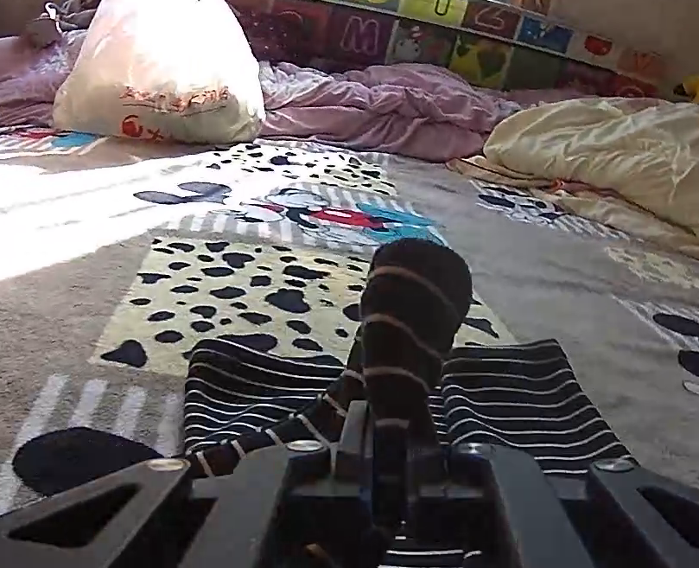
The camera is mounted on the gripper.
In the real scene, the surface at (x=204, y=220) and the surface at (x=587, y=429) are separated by 18.3 inches, point to point.
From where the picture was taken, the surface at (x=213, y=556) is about 2.8 inches away.
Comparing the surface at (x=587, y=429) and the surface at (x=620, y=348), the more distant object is the surface at (x=620, y=348).
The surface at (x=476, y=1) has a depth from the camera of 64.3 inches.
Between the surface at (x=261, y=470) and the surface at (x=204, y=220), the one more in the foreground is the surface at (x=261, y=470).
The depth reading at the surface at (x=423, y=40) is 66.4 inches.
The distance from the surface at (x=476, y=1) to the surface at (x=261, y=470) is 69.9 inches.
